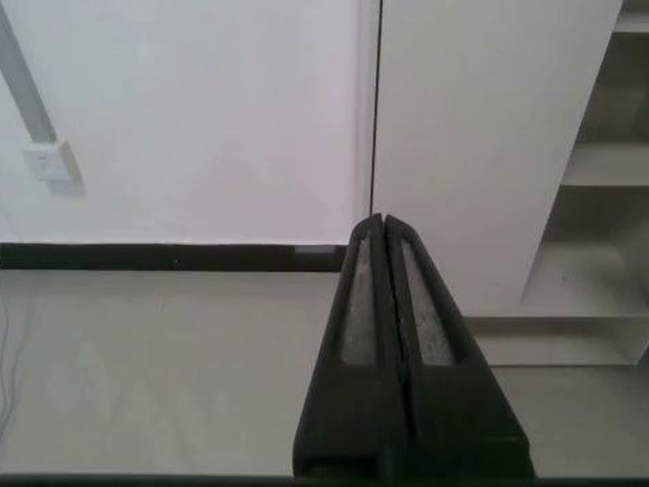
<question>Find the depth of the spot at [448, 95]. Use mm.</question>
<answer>It's 425 millimeters away.</answer>
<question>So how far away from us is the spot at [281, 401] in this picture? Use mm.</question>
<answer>Roughly 642 millimeters.</answer>
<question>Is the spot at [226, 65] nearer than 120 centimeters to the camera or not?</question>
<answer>Yes</answer>
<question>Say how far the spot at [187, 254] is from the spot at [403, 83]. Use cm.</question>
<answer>It comes to 53.2 centimeters.</answer>
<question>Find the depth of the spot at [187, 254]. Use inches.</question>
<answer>Approximately 31.6 inches.</answer>
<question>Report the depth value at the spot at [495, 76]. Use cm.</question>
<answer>It's roughly 41.5 centimeters from the lens.</answer>
